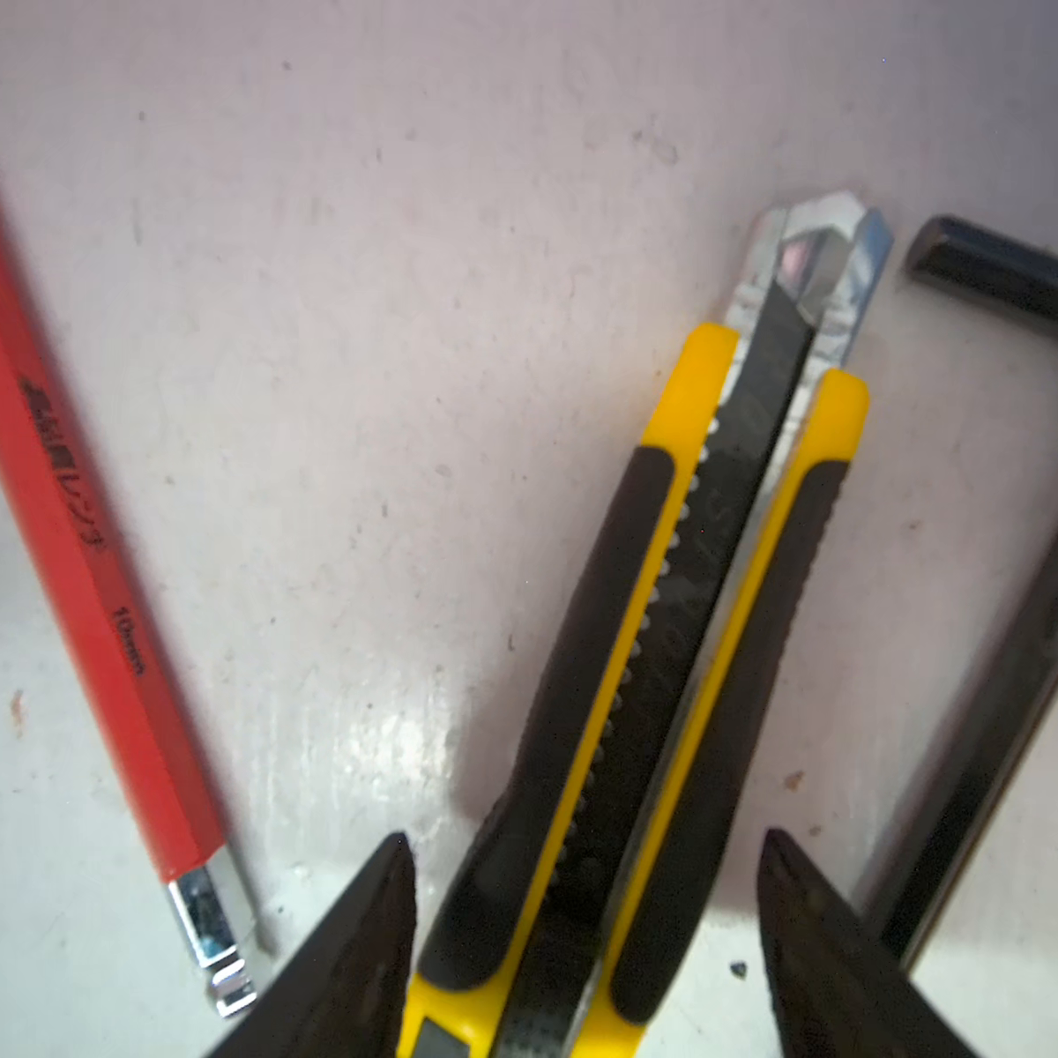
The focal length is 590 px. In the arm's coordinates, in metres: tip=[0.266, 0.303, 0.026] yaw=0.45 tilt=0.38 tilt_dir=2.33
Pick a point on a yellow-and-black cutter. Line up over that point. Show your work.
Yellow-and-black cutter: at (577, 897)
Spot straight below the gripper: (569, 865)
Offset right in the picture ≈ 0.002 m
Offset up in the picture ≈ 0.002 m
Picture right, in the arm's axes = (cos(yaw), sin(yaw)) = (cos(0.45), sin(0.45)) = (0.900, 0.435)
Picture up, in the arm's axes = (-sin(yaw), cos(yaw)) = (-0.435, 0.900)
Move = offset right × picture right + offset up × picture up = 0.002 × (0.900, 0.435) + 0.002 × (-0.435, 0.900) = (0.001, 0.003) m
Goal = tip + move = (0.266, 0.303) + (0.001, 0.003) = (0.267, 0.306) m
Length of the move = √(0.001² + 0.003²) = 0.003 m
Lined up already (within 0.02 m)? 0.003 < 0.02, so yes
